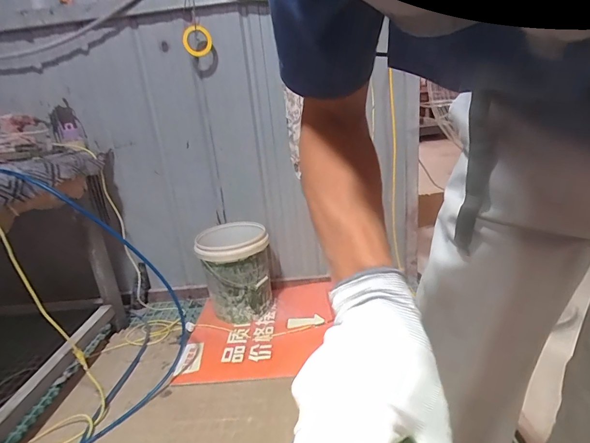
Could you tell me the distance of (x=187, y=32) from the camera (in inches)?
56.49

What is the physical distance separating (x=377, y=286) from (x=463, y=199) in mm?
318

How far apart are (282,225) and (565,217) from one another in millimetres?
1464

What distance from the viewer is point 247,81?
155.2 cm

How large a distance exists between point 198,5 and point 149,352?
1.415 metres

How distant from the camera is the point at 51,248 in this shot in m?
1.593

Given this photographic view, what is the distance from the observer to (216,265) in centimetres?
154.4

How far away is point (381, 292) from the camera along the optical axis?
264 mm

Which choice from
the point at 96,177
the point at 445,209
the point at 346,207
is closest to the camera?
the point at 346,207

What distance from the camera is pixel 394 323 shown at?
9.76 inches

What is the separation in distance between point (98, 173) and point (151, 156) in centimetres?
23.8

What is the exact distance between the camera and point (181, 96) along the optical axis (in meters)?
1.622

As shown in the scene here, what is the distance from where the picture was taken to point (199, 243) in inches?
63.59

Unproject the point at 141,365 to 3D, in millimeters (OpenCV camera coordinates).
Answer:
(-609, 571, 1442)

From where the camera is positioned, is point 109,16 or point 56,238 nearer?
point 109,16

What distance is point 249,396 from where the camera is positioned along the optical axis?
4.022 ft

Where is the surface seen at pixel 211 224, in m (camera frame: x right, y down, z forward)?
(-0.419, 0.013, 1.824)

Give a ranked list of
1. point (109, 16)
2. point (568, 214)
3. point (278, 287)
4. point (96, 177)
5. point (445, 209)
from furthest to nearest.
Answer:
point (278, 287) → point (96, 177) → point (109, 16) → point (445, 209) → point (568, 214)

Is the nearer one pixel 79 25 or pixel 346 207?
pixel 346 207

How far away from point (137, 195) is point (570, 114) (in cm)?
166.7

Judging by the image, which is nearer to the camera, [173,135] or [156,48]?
[156,48]

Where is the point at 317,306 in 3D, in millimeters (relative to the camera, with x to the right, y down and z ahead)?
(99, 383, 1639)

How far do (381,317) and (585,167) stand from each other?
13.14 inches
